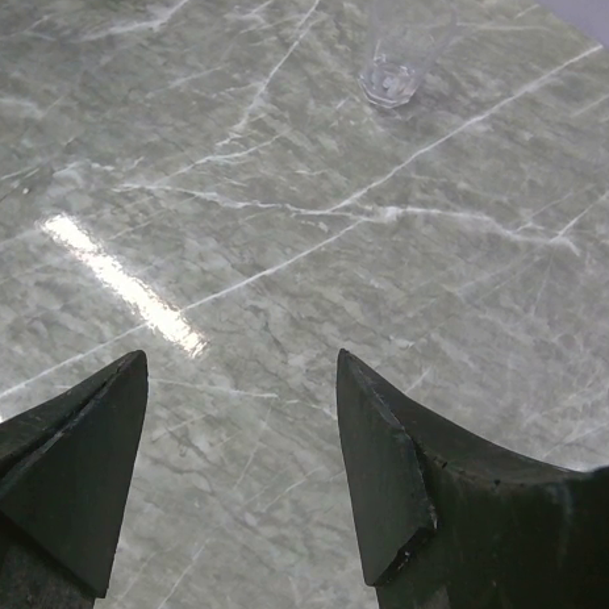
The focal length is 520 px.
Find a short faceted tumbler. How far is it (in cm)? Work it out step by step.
Location: (412, 24)
Edges: (365, 49), (453, 37)
Size in the image = √((453 - 365)² + (49 - 37)²) = 89 px
Physical size ≈ 8.2 cm
Depth = focal length × physical size / size in the image = 520 × 8.2 / 89 = 47.9 cm
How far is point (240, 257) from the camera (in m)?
0.388
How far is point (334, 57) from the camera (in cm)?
44.8
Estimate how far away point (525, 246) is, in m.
0.401
